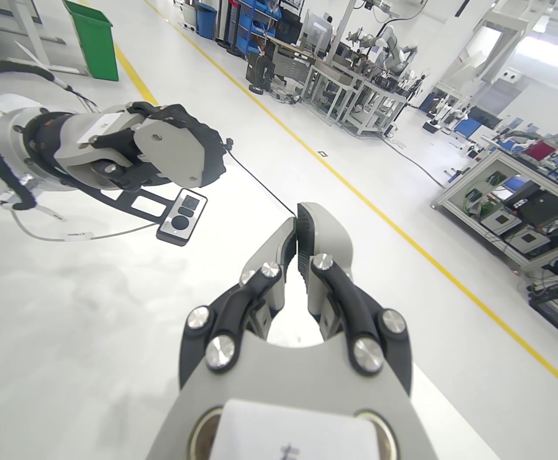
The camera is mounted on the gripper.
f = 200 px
Prompt: Camera distance of the spot at [391, 101]?
Response: approx. 3.63 m

Prompt: Next: depth of the spot at [357, 175] minus depth of the spot at [68, 311].
Response: approx. 2.36 m

Prompt: Out of the spot at [319, 312] and the spot at [142, 299], which one is the farther away?
Response: the spot at [142, 299]

